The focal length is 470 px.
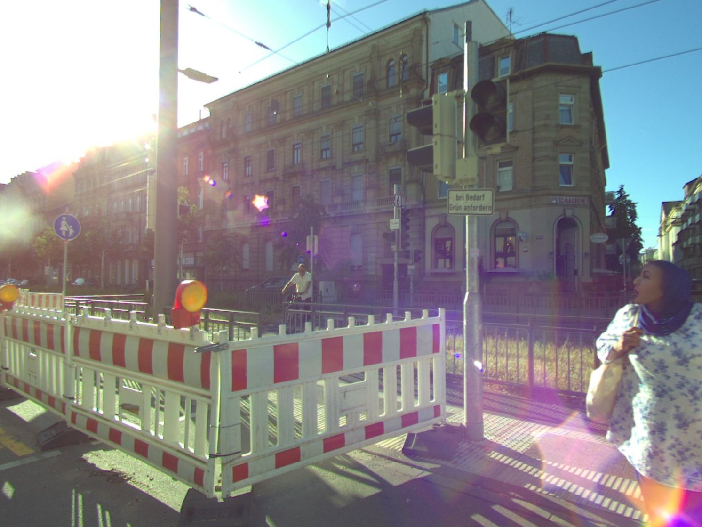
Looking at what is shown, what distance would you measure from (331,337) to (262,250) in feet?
105

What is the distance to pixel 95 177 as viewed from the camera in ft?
217

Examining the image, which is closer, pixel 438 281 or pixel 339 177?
pixel 438 281

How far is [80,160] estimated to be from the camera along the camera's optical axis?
232 ft

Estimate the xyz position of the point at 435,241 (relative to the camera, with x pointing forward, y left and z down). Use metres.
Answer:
(31.70, -5.63, -1.44)

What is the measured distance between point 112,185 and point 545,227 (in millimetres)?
57223

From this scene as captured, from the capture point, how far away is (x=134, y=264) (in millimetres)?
58587

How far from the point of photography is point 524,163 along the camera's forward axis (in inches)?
1101

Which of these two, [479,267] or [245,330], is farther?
[479,267]

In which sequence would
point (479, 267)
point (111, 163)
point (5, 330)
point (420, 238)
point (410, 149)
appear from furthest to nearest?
point (111, 163) > point (420, 238) > point (479, 267) > point (5, 330) > point (410, 149)

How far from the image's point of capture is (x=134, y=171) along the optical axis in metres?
58.8

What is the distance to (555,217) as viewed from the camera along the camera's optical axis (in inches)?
1066

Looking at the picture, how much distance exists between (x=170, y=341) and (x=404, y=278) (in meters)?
24.7

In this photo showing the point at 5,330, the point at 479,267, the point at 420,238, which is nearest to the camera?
the point at 5,330

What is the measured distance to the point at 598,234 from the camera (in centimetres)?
2837

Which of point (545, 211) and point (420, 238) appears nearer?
point (545, 211)

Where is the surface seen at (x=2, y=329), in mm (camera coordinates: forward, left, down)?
(5338, 4098, 755)

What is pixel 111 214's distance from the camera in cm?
6283

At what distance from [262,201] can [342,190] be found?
9.64m

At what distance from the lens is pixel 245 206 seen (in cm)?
4512

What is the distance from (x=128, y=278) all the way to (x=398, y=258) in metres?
40.4

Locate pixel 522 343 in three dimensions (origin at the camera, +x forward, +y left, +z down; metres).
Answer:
(9.52, -3.40, 1.54)

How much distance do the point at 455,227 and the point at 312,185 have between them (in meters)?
13.7
